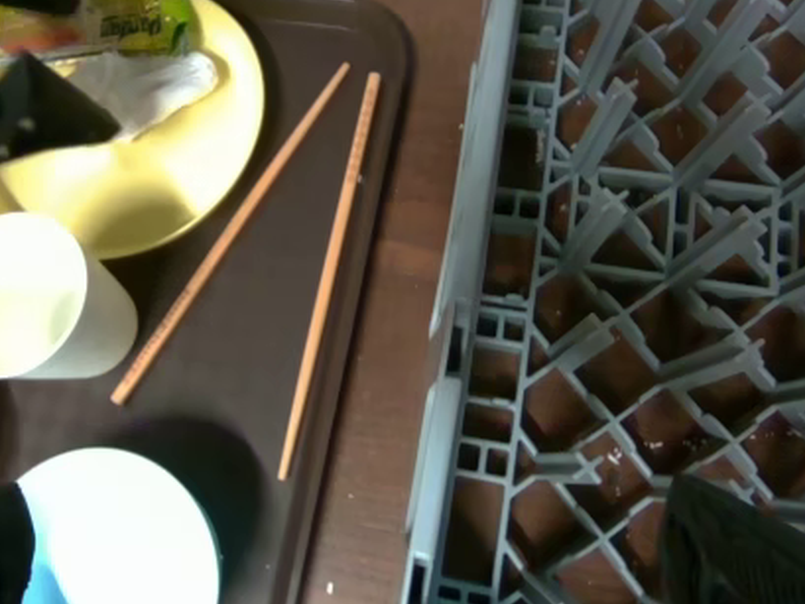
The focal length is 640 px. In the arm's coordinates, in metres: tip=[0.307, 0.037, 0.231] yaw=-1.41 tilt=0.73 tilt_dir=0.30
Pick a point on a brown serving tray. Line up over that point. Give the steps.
Brown serving tray: pixel (201, 420)
Spot straight below the gripper: (389, 508)
Error right in the image ≈ -0.100 m
Error up in the image ≈ 0.045 m
Image right, in the arm's axes = (cos(yaw), sin(yaw)) = (cos(-1.41), sin(-1.41)) = (0.160, -0.987)
Image up, in the arm's axes = (-sin(yaw), cos(yaw)) = (0.987, 0.160)
Move = error right · image right + error up · image up = -0.100 · (0.160, -0.987) + 0.045 · (0.987, 0.160) = (0.028, 0.106) m
Target = tip + move = (0.307, 0.037) + (0.028, 0.106) = (0.335, 0.143) m
Length of the move = √(0.028² + 0.106²) = 0.110 m
Lined up already (within 0.02 m)? 0.110 ≥ 0.02, so no
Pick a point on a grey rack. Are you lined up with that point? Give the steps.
Grey rack: pixel (792, 335)
Spot straight below the gripper: (389, 508)
Error right in the image ≈ 0.201 m
Error up in the image ≈ 0.084 m
Image right, in the arm's axes = (cos(yaw), sin(yaw)) = (cos(-1.41), sin(-1.41)) = (0.160, -0.987)
Image up, in the arm's axes = (-sin(yaw), cos(yaw)) = (0.987, 0.160)
Move = error right · image right + error up · image up = 0.201 · (0.160, -0.987) + 0.084 · (0.987, 0.160) = (0.115, -0.185) m
Target = tip + move = (0.307, 0.037) + (0.115, -0.185) = (0.422, -0.148) m
Length of the move = √(0.115² + (-0.185)²) = 0.218 m
Lined up (within 0.02 m)? 0.218 ≥ 0.02, so no
